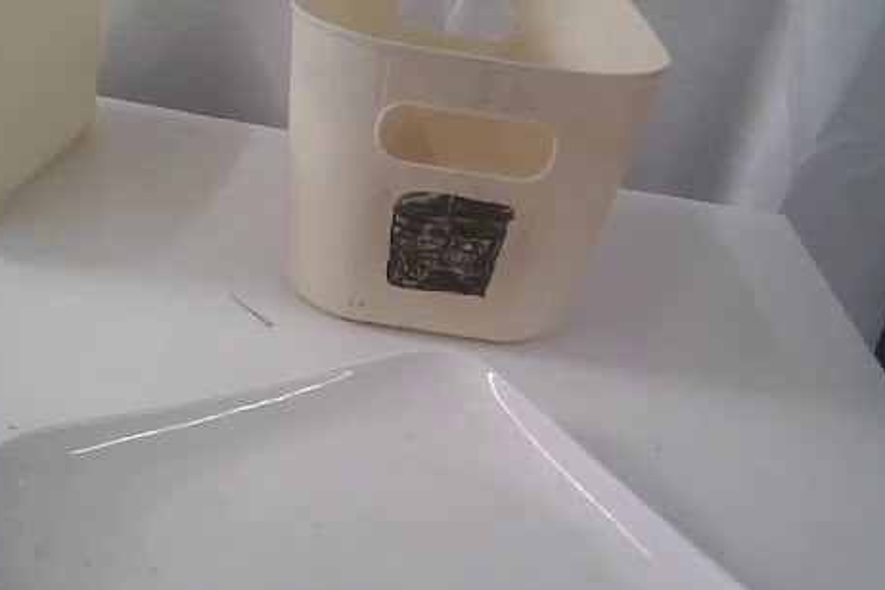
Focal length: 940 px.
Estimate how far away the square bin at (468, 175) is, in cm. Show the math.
Actual size: about 14.6 cm
Edges: (290, 171), (623, 171)
Apparent size = 623 - 290 = 333 px
Distance = focal length * actual size / apparent size = 940 * 14.6 / 333 = 41.2 cm
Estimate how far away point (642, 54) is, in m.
0.420
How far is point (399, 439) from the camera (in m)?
0.411
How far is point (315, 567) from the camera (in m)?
0.345
